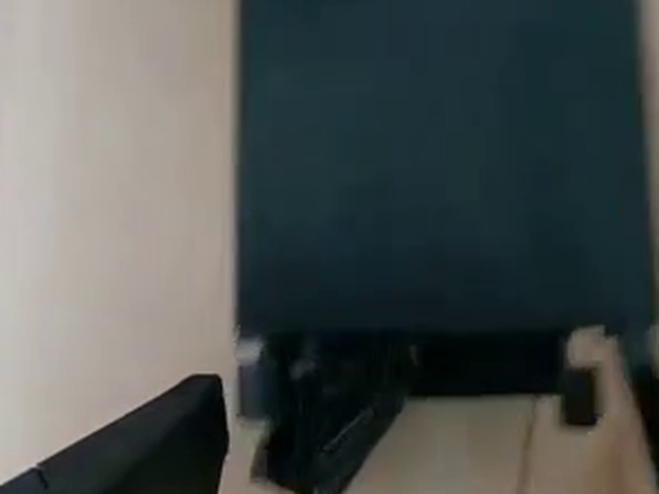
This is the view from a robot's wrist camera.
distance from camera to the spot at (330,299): 8 cm
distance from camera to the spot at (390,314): 8 cm
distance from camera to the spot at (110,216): 14 cm
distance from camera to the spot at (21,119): 14 cm
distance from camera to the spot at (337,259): 8 cm
